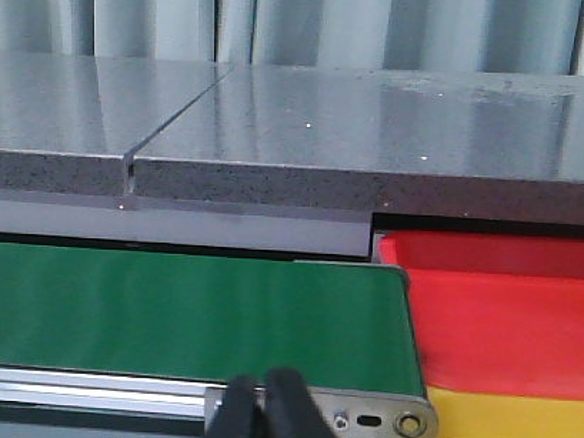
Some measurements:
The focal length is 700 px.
Check which of the spot at [142, 373] and the spot at [242, 3] is farther from the camera.
the spot at [242, 3]
What margin of depth does the spot at [331, 32] have over the spot at [292, 228]?
59.5cm
How big is the depth gap between the spot at [521, 79] and the spot at [469, 223]?
50.3cm
Can you tell if the spot at [449, 64] is more than 50cm away from the camera? Answer yes or no.
yes
What's the 3D distance the spot at [521, 79] to the spot at [469, 223]?
58.7cm
How far does the spot at [331, 32] sit from the spot at [142, 373]?
99.0cm
